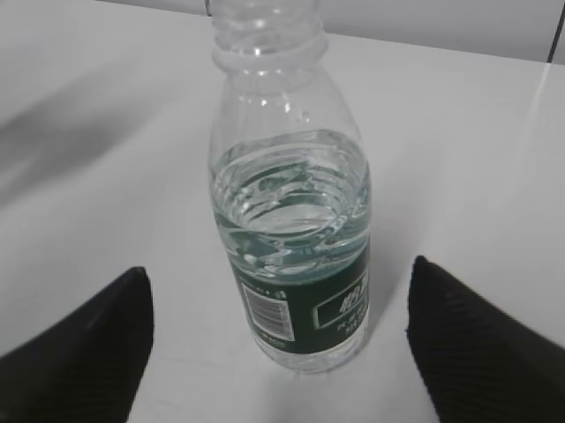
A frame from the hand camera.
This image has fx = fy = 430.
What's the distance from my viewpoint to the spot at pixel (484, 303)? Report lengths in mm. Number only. 96
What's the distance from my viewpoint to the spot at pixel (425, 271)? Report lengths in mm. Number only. 111
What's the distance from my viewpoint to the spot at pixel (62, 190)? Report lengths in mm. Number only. 343
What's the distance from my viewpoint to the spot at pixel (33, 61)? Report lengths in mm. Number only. 532
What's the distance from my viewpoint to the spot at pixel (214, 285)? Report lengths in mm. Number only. 260
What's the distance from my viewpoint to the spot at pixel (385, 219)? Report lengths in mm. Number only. 284
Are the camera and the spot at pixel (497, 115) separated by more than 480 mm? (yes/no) No.
